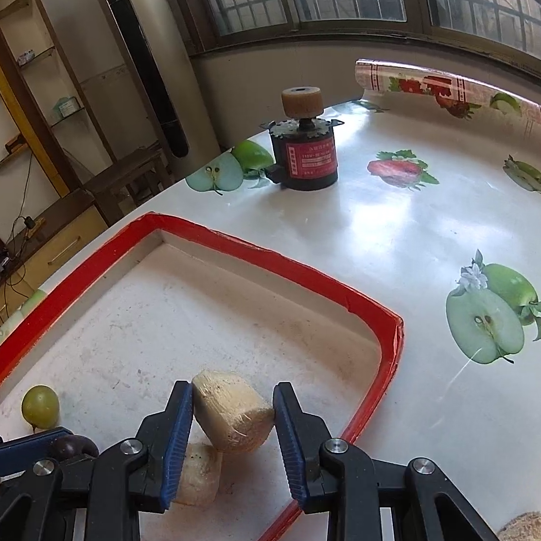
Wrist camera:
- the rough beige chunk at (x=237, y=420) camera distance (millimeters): 107
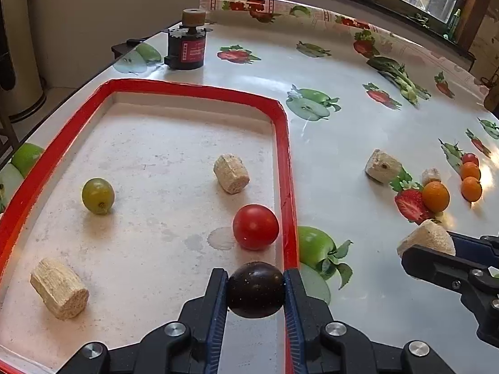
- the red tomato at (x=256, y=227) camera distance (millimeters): 186
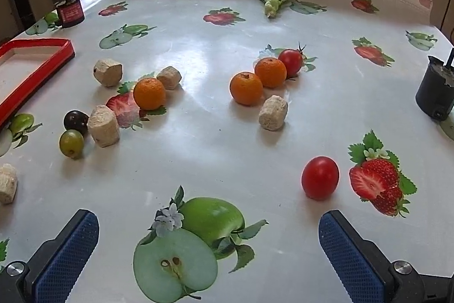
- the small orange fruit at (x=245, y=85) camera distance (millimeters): 260
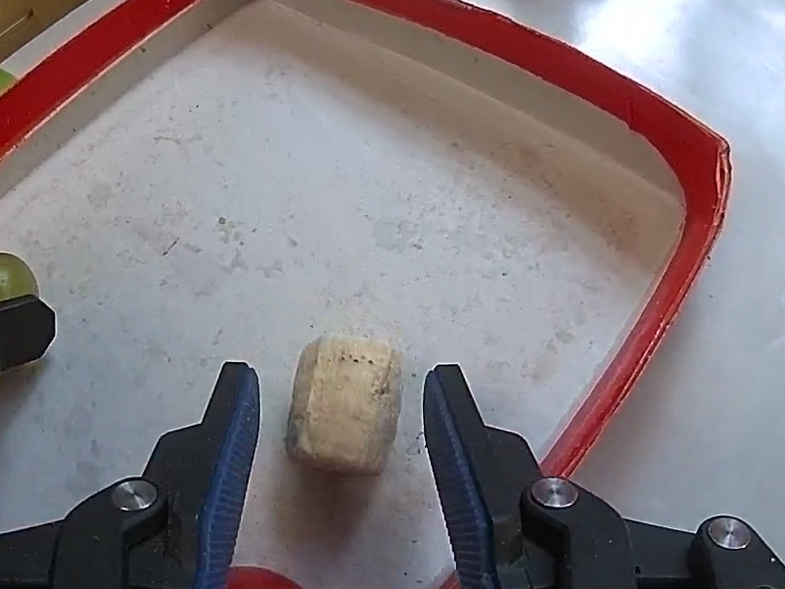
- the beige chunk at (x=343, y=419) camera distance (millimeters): 119
